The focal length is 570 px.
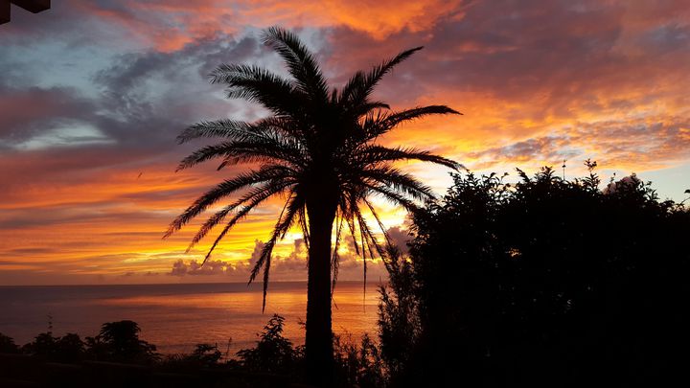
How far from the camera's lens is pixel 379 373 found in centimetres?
1505

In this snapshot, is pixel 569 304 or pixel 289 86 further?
pixel 289 86

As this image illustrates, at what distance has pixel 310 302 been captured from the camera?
14.3 metres

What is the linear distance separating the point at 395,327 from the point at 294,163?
17.0 feet

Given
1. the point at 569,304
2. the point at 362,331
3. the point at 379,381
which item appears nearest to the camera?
the point at 569,304

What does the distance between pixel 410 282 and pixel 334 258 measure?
8.76 feet

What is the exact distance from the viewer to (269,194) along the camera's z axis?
50.8 ft

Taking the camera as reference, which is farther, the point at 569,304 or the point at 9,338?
the point at 9,338

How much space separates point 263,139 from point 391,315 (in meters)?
5.98

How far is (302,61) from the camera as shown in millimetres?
14906

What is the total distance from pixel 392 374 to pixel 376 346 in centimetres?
199

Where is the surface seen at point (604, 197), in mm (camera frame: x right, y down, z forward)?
(5918, 88, 13008)

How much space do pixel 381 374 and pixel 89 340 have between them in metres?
8.23

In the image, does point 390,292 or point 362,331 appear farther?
point 362,331

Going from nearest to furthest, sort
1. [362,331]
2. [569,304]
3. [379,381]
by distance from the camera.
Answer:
[569,304], [379,381], [362,331]

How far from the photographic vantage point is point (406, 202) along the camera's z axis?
15000 mm

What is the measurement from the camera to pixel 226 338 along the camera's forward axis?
3041 inches

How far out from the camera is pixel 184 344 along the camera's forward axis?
67.8 meters

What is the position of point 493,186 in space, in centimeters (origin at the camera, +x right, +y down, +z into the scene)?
(366, -19, 1409)

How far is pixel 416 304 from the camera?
1575cm

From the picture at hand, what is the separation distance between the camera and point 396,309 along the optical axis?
15891 millimetres

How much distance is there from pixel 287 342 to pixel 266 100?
22.7 ft

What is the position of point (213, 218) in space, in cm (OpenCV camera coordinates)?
(-359, 68, 1552)
